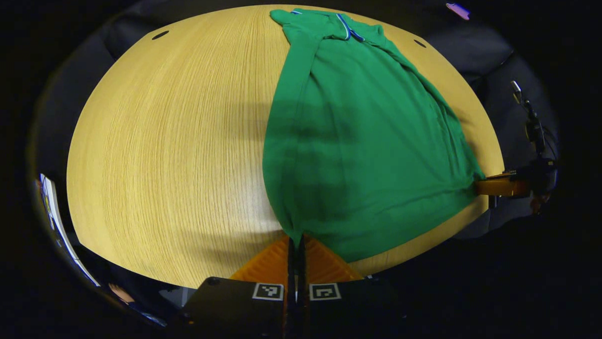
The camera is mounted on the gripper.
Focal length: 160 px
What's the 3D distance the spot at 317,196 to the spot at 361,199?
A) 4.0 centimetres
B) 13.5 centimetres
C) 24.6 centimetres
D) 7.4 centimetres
A
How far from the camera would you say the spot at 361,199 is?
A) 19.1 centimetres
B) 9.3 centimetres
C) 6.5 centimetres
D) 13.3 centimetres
D
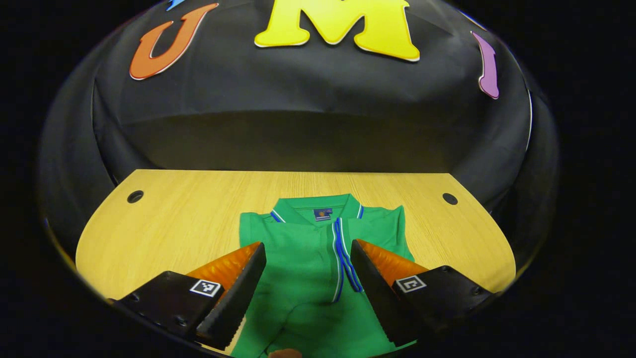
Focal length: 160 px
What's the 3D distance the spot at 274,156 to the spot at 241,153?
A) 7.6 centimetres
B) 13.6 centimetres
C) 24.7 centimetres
A
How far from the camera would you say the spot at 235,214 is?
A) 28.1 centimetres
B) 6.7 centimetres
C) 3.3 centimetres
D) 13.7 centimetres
A
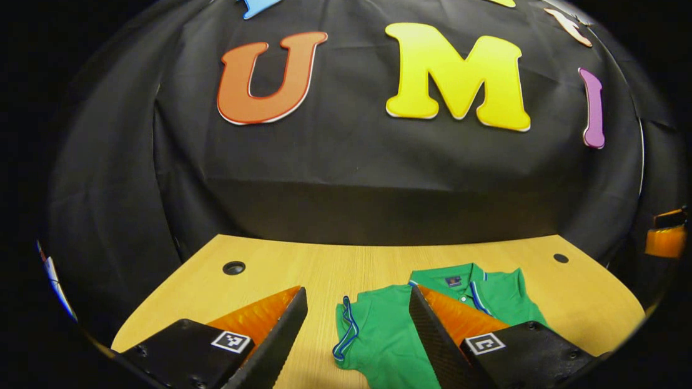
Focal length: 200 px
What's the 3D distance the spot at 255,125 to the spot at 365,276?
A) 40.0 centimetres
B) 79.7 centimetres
A
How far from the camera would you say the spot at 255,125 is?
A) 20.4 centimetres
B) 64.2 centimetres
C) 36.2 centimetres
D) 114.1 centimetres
C
